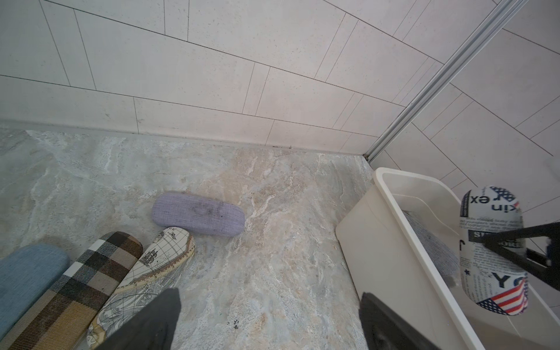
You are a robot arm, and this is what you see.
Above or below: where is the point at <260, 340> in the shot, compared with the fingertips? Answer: In the shot, the point at <260, 340> is below the fingertips.
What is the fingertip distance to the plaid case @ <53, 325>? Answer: Measured at the fingertips, my distance to the plaid case @ <53, 325> is 0.271 metres.
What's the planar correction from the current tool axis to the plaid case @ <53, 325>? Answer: Aligning the claw with the plaid case @ <53, 325> in the end effector's frame takes 0.231 metres to the left and 0.129 metres down.
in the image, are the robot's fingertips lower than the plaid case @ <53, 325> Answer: No.
